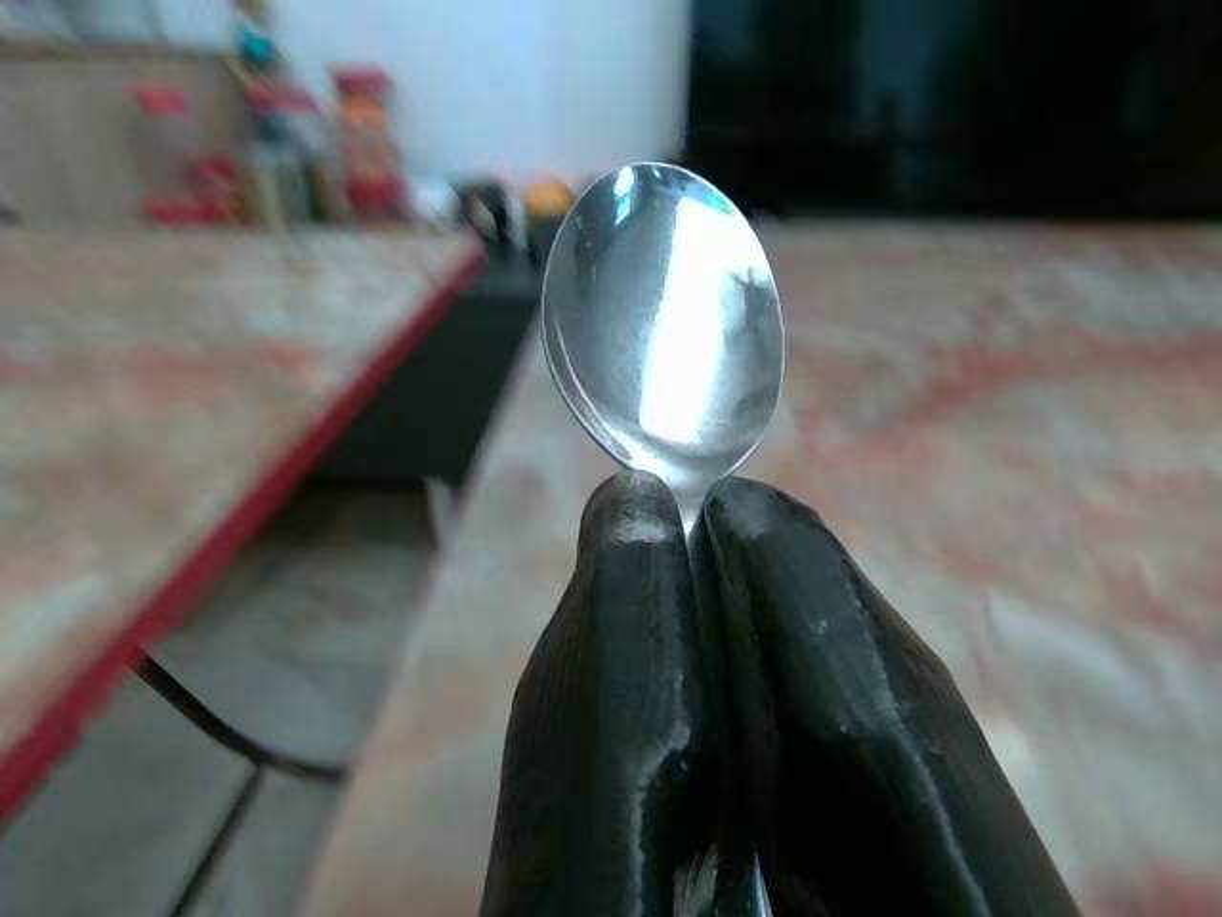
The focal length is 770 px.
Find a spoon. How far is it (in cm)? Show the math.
Location: (663, 314)
Edge pixels: (564, 222), (765, 424)
Apparent size = √((765 − 564)² + (424 − 222)²) = 285 px
Real size ≈ 4.6 cm
Depth = focal length × real size ÷ apparent size = 770 × 4.6 ÷ 285 = 12.4 cm
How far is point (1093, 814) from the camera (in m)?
0.201
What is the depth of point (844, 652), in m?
0.062
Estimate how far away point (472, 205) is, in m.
1.256
